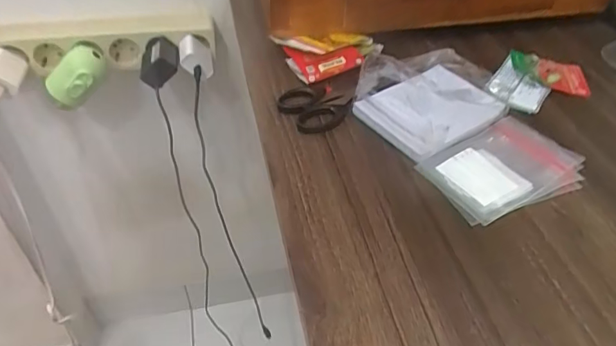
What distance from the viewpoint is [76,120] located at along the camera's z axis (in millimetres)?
713

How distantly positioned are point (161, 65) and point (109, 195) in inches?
12.28

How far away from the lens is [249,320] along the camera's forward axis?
110.0 cm

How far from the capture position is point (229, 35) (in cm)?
68.6

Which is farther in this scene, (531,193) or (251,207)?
(251,207)

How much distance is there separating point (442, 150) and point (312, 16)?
19.2 centimetres

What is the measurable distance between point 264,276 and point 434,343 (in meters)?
0.888

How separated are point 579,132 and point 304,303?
288 mm

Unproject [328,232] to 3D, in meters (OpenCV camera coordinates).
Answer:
(0.014, 0.041, 0.331)

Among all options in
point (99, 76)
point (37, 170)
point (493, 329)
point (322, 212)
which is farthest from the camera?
point (37, 170)

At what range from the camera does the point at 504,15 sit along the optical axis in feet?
1.740

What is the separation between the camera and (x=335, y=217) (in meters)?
0.342

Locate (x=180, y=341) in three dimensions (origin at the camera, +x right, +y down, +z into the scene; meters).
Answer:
(-0.280, 0.369, 1.060)

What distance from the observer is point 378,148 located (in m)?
0.391

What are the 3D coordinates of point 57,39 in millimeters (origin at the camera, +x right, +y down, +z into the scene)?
(-316, -168, 608)

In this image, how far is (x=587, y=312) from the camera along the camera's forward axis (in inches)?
11.32

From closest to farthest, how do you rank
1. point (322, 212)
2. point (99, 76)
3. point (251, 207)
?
point (322, 212) < point (99, 76) < point (251, 207)

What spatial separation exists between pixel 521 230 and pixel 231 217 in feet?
2.465

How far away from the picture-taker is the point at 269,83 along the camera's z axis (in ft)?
1.511

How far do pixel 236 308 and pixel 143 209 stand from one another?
390 millimetres

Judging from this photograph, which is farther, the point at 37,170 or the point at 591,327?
the point at 37,170

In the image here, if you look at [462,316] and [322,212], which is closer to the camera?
[462,316]

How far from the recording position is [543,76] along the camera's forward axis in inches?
18.30
